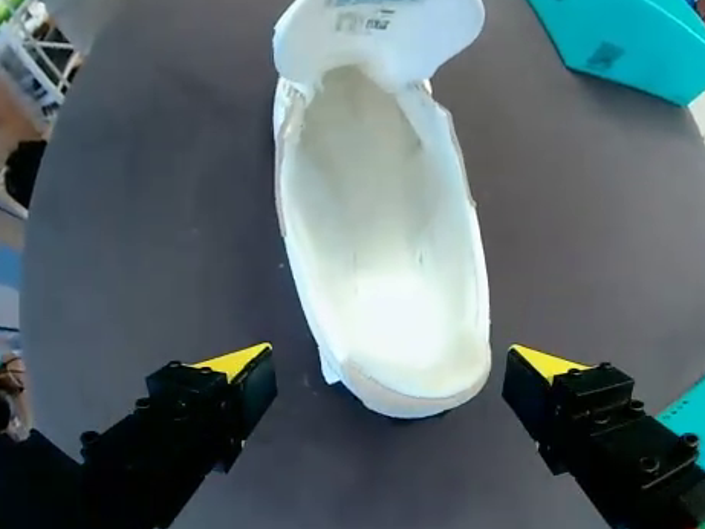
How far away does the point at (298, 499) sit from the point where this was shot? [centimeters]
19.2 cm

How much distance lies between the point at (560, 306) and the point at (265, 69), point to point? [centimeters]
33.1 cm

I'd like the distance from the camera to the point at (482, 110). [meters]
0.246 m

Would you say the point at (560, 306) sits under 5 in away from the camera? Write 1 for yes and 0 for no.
0

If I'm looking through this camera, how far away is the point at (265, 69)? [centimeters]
25.2 cm

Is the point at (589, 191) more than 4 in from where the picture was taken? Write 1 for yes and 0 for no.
1

